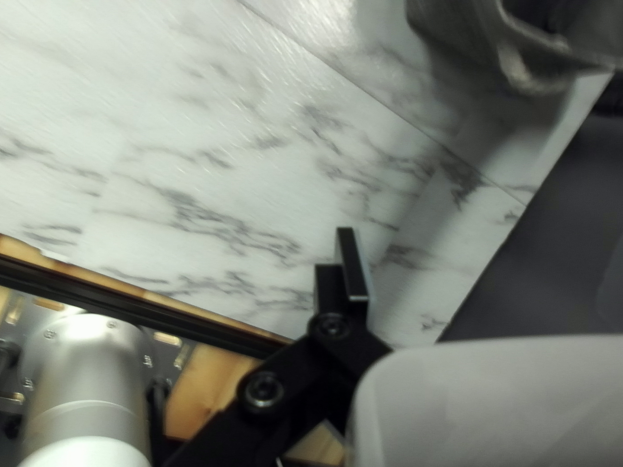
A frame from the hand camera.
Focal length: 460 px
<question>Please compare the spot at pixel [192, 81] and the spot at pixel [619, 356] and say which is nearer to the camera.
Options: the spot at pixel [192, 81] | the spot at pixel [619, 356]</question>
<answer>the spot at pixel [619, 356]</answer>
<question>Please compare the spot at pixel [390, 256] and the spot at pixel [319, 415] and say which is nearer to the camera.
Options: the spot at pixel [319, 415] | the spot at pixel [390, 256]</question>
<answer>the spot at pixel [319, 415]</answer>
<question>Please compare the spot at pixel [82, 402] and the spot at pixel [395, 173] and say which is nearer to the camera.
Options: the spot at pixel [395, 173] | the spot at pixel [82, 402]</question>
<answer>the spot at pixel [82, 402]</answer>
